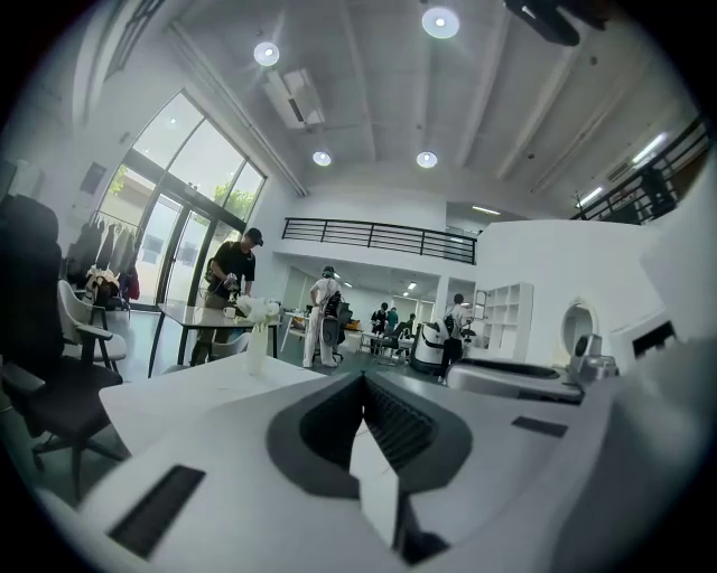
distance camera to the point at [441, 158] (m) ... 4.0
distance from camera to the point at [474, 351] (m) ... 2.5
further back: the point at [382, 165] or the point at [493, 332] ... point at [382, 165]
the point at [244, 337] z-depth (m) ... 0.9
